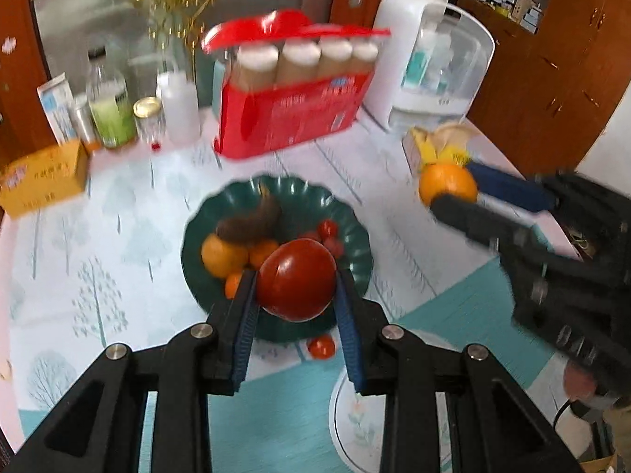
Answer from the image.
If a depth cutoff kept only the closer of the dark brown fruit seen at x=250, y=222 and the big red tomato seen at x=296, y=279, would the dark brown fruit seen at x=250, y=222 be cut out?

yes

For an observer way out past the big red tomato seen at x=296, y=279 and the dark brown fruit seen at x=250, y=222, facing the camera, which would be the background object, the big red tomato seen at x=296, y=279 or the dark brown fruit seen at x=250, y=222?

the big red tomato

